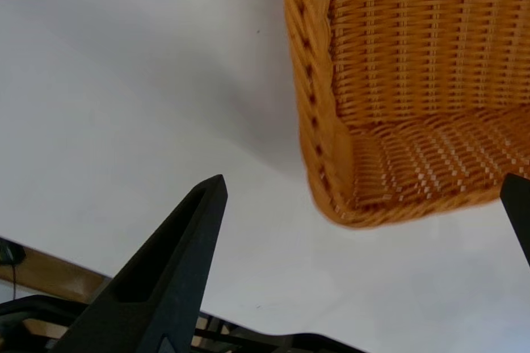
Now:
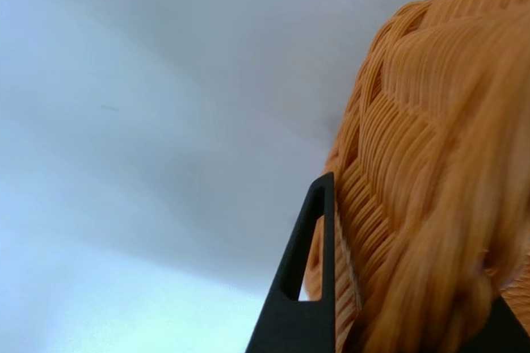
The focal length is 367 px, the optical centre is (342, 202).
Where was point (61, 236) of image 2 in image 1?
[208, 129]
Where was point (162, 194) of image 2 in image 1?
[276, 106]
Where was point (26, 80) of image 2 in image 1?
[221, 16]
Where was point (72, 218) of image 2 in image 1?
[219, 115]
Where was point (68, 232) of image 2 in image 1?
[213, 126]
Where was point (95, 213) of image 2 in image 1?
[233, 114]
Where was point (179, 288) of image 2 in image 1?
[271, 188]
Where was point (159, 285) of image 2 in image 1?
[259, 183]
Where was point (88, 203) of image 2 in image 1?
[231, 105]
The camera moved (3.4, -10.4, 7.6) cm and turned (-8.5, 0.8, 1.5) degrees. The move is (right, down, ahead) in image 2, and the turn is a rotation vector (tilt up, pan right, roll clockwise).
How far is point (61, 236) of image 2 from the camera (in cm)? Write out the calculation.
Same point in image 1: (208, 129)
Lens distortion: small
With the camera's turn undone = (208, 129) rotated by (8.5, -0.8, -1.5) degrees = (194, 74)
Shift in y = 74 − 236 = -162 px
Pixels from centre = 74 − 202 = -128 px
Depth = (focal length × move down − pixels from centre × move ahead) / shift = (367 × (-10.4) − (-128) × 7.6) / (-162) = (-3816.8 − (-972.8)) / (-162) = -2844 / (-162) = 17.6 cm
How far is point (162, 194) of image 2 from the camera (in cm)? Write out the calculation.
Same point in image 1: (276, 106)
Lens distortion: small
With the camera's turn undone = (276, 106) rotated by (8.5, -0.8, -1.5) degrees = (264, 47)
Shift in y = 47 − 194 = -147 px
Pixels from centre = 47 − 202 = -155 px
Depth = (focal length × move down − pixels from centre × move ahead) / shift = (367 × (-10.4) − (-155) × 7.6) / (-147) = (-3816.8 − (-1178)) / (-147) = -2638.8 / (-147) = 18.0 cm
